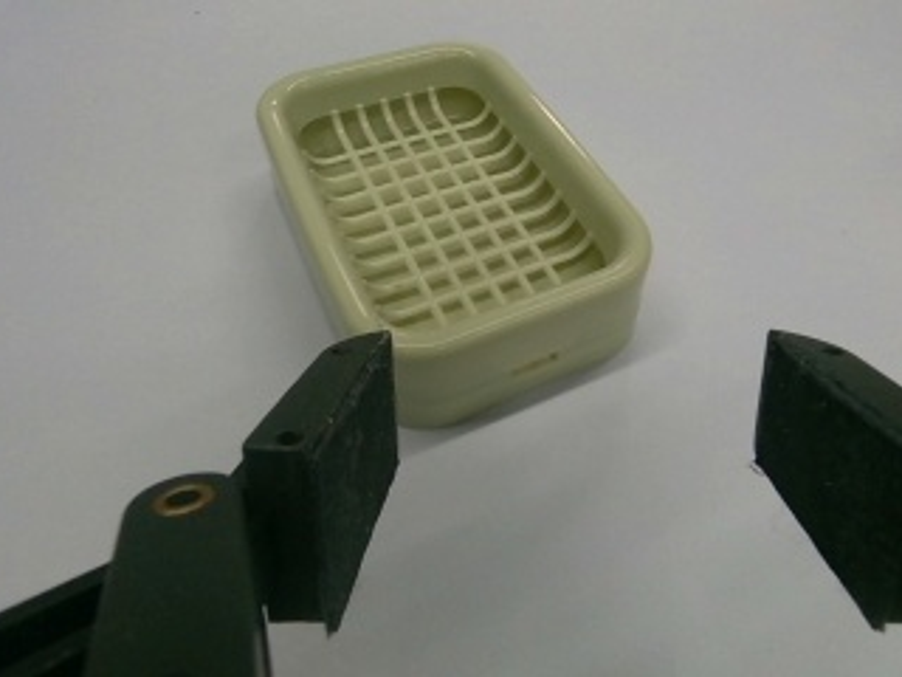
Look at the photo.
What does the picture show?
A pale green plastic soap dish with a grid insert sits on a plain light surface, with two dark gripper fingers in front of it.
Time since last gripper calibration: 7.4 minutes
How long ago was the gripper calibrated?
7.4 minutes ago
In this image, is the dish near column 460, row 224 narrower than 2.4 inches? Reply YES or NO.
NO
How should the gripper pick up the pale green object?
Grip its outer sides gently.
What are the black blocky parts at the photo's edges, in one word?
Fingers
